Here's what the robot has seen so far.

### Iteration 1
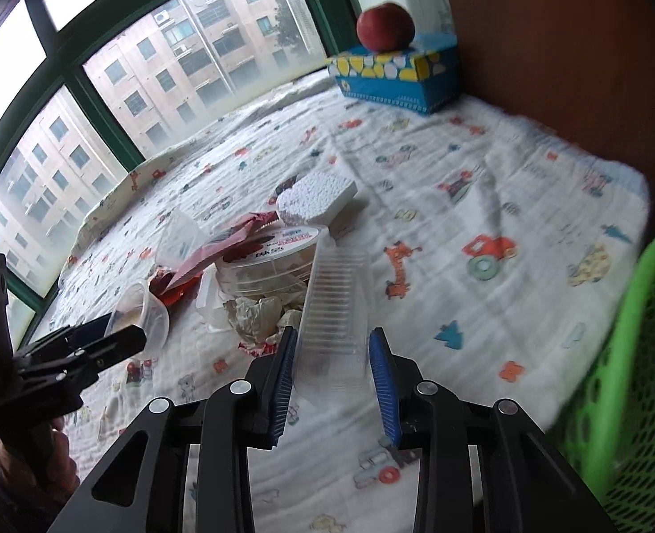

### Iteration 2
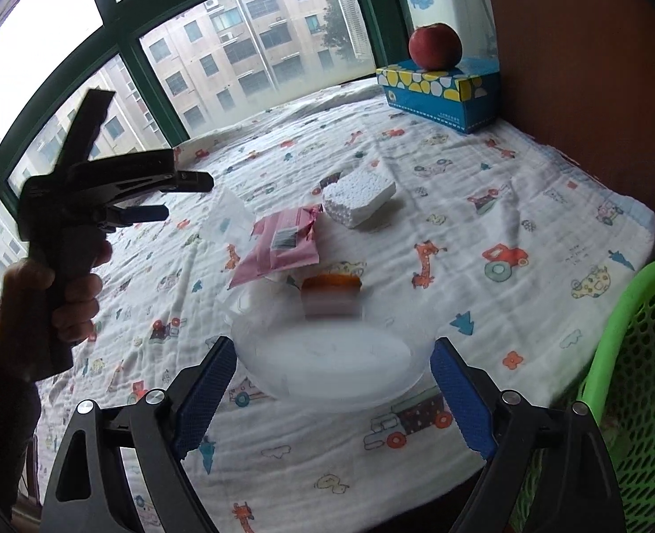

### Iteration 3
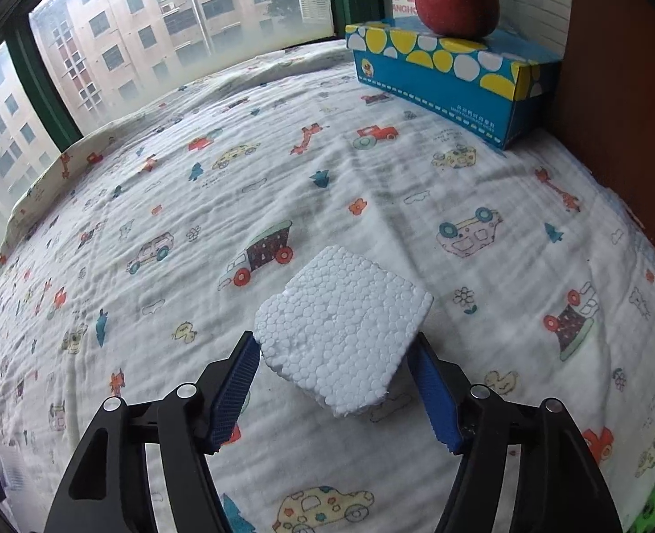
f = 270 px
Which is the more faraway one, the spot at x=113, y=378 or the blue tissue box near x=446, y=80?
the blue tissue box near x=446, y=80

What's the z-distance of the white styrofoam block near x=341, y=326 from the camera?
around 108 mm

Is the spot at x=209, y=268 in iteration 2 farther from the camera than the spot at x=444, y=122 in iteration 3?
yep

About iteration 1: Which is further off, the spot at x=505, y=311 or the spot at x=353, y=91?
the spot at x=353, y=91

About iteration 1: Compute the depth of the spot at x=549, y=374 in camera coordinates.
around 107 mm

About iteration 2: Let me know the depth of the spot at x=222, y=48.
around 483 mm

